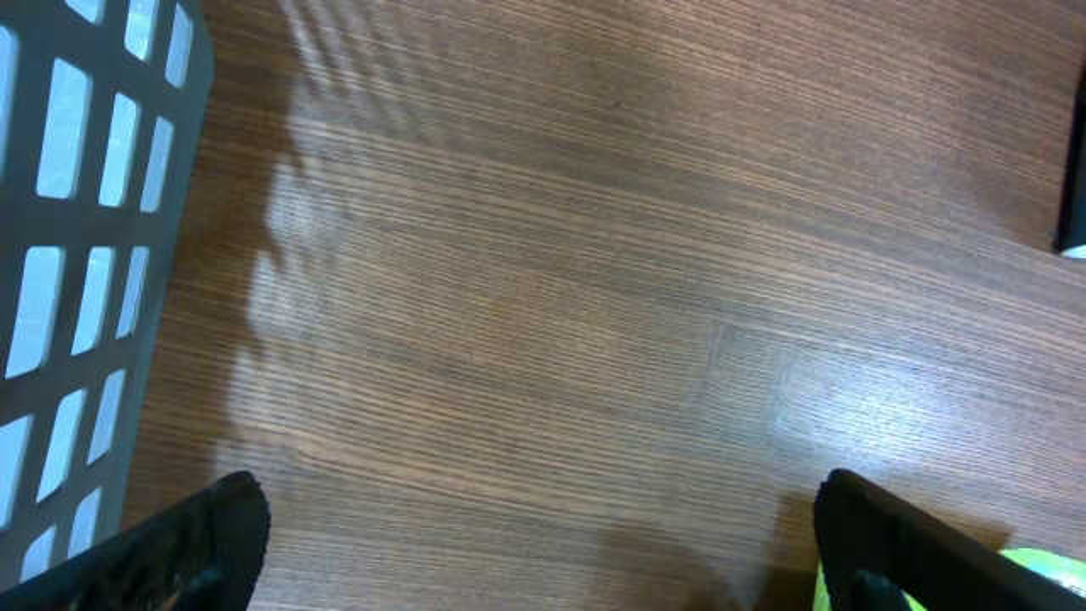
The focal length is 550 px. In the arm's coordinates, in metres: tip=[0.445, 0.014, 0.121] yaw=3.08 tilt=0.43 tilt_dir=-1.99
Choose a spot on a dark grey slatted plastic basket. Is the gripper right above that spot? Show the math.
Dark grey slatted plastic basket: at (104, 58)
Going straight down, the gripper lands at: (491, 371)
Offset right in the picture ≈ -0.101 m
Offset up in the picture ≈ 0.092 m
Picture right, in the arm's axes = (cos(yaw), sin(yaw)) = (cos(3.08), sin(3.08)) = (-0.998, 0.062)
Picture up, in the arm's axes = (-sin(yaw), cos(yaw)) = (-0.062, -0.998)
Move = offset right × picture right + offset up × picture up = -0.101 × (-0.998, 0.062) + 0.092 × (-0.062, -0.998) = (0.095, -0.098) m
Target = tip + move = (0.445, 0.014) + (0.095, -0.098) = (0.540, -0.084) m
Distance to move = √(0.095² + (-0.098)²) = 0.136 m
Lined up (within 0.02 m)? 0.136 ≥ 0.02, so no
